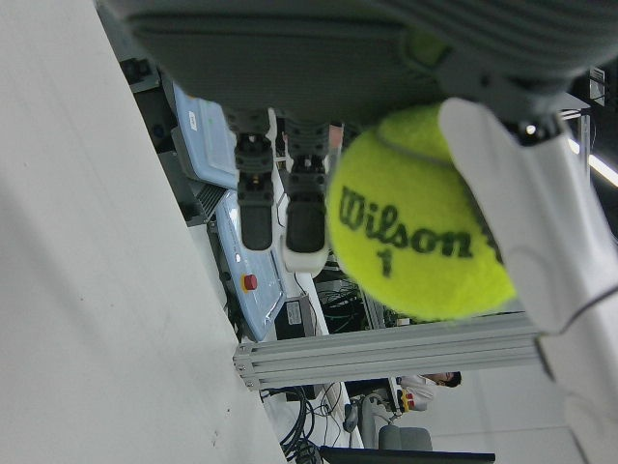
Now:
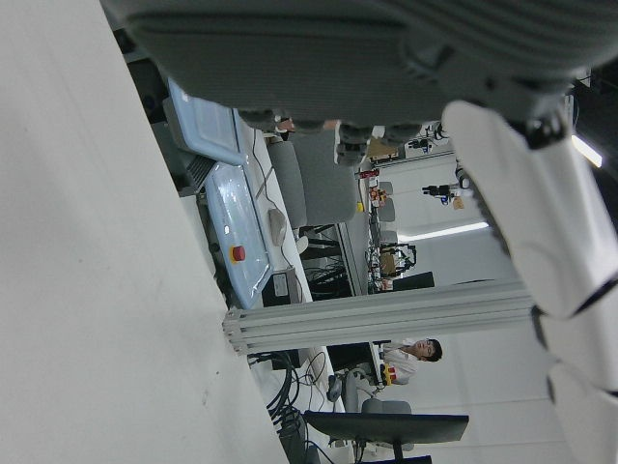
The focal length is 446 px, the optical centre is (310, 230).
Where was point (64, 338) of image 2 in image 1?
[63, 383]
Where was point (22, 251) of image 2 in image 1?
[19, 292]
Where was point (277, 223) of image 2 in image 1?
hidden
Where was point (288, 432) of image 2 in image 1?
out of view
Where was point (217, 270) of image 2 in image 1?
[228, 299]
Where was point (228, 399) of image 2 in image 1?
[239, 438]
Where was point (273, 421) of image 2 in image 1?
[287, 458]
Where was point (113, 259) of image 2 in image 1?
[117, 296]
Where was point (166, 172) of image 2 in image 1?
[174, 202]
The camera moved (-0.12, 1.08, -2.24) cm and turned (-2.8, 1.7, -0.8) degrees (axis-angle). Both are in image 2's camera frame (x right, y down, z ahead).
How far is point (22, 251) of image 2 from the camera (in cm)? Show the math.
Same point in image 1: (19, 292)
Lens distortion: small
Corrected for the turn = (19, 292) rotated by (2.8, -1.7, 0.8) degrees = (1, 267)
Shift in x = 1 − 22 = -21 px
Pixels from centre = 1 − 310 = -309 px
Depth = (focal length × move right − pixels from centre × move ahead) / shift = (446 × (-0.12) − (-309) × (-2.24)) / (-21) = (-53.52 − 692.16) / (-21) = -745.68 / (-21) = 35.5 cm
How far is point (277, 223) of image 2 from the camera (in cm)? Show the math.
Same point in image 1: hidden, so can't triangulate
Depth by eye ≈ 126.2 cm
